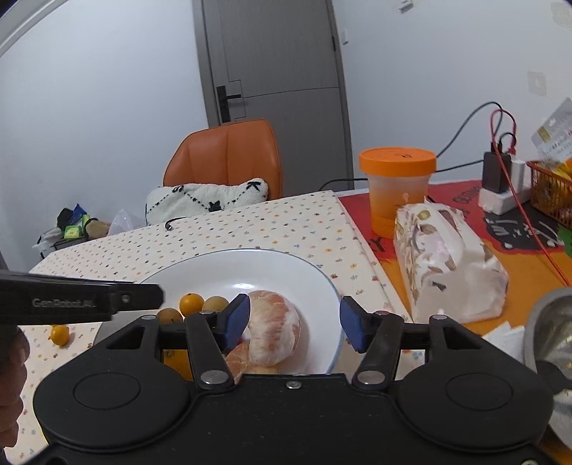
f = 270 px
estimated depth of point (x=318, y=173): 174 cm
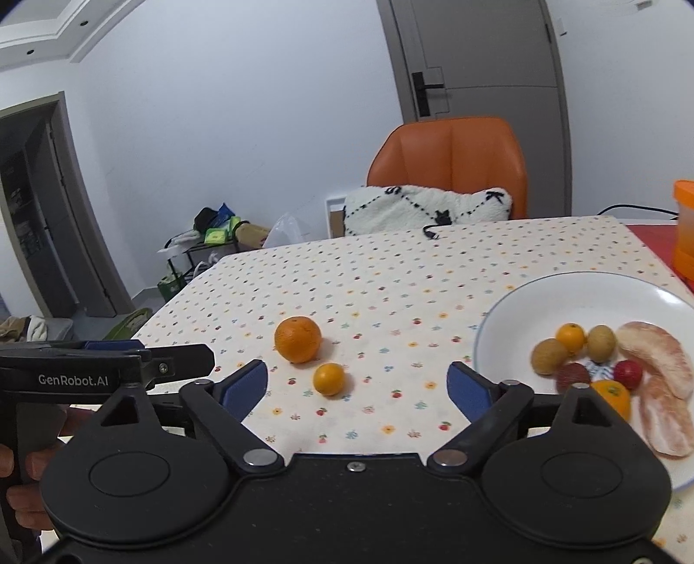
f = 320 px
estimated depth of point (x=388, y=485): 5 cm
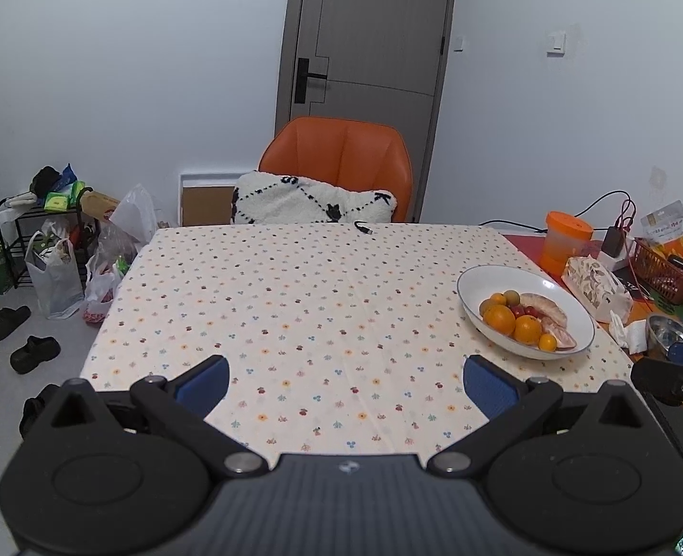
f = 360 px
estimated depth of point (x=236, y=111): 157 cm
